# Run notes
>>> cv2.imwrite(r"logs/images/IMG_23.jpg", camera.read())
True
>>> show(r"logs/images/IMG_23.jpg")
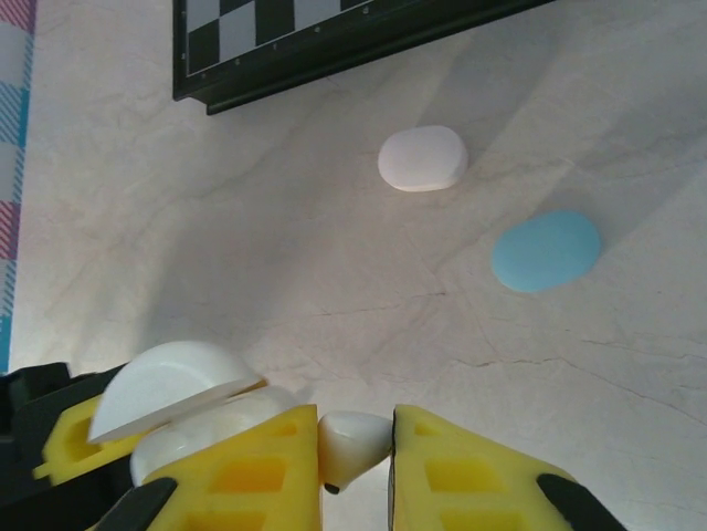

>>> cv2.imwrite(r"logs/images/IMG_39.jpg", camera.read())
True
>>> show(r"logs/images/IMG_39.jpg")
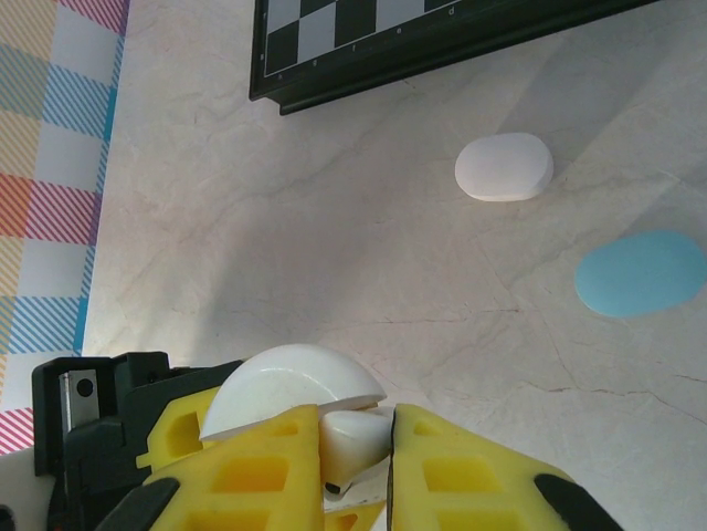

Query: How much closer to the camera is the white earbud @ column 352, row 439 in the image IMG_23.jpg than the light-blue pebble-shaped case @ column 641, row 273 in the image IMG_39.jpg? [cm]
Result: 13.8 centimeters
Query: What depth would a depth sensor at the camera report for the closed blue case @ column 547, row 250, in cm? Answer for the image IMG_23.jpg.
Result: ~24.6 centimeters
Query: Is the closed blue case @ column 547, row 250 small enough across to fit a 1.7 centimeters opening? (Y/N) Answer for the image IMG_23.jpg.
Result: N
